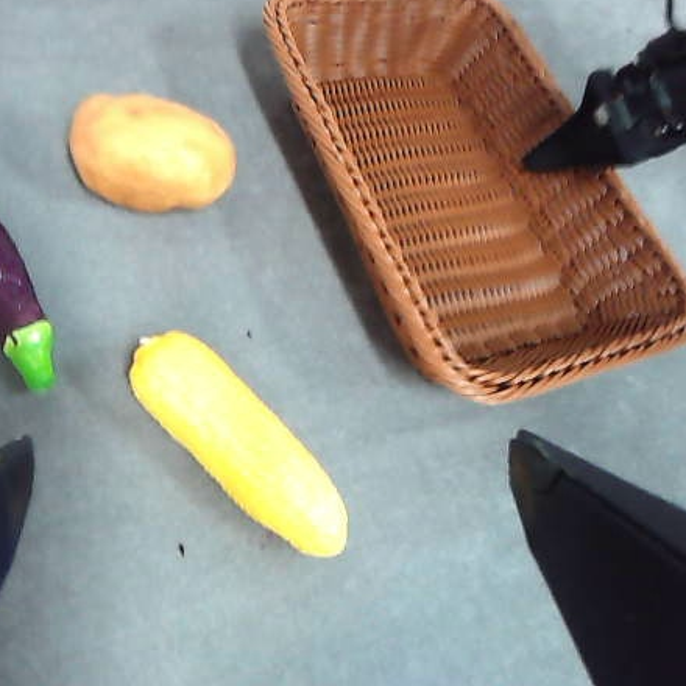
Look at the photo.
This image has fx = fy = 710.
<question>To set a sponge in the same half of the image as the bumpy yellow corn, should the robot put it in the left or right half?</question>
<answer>left</answer>
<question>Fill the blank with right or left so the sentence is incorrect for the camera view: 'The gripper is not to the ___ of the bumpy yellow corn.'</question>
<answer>right</answer>
